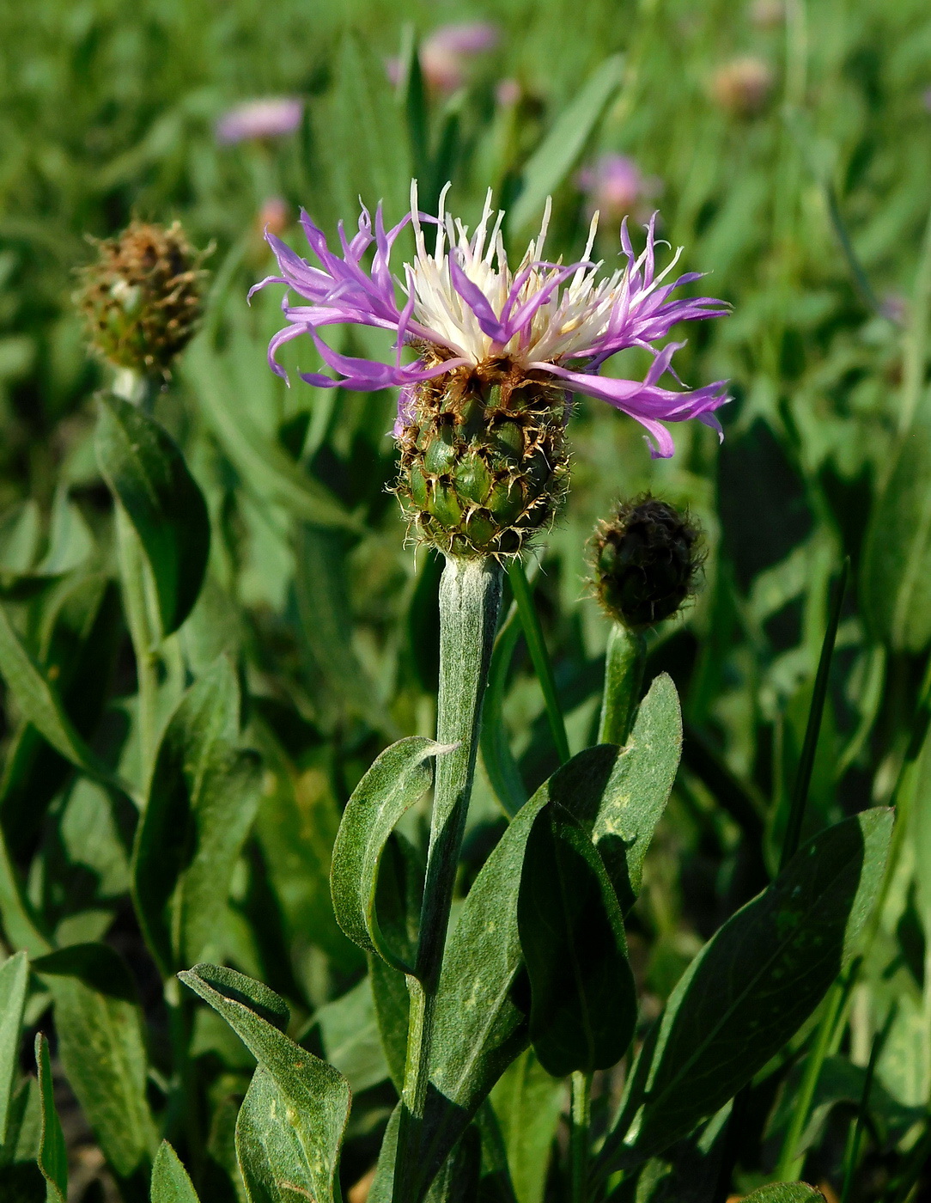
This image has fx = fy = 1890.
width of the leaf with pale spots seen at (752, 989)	0.5 inches
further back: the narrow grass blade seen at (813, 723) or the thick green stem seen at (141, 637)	the thick green stem
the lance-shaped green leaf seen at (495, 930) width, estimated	0.7 inches
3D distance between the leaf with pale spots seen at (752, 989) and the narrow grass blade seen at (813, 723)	1.3 inches
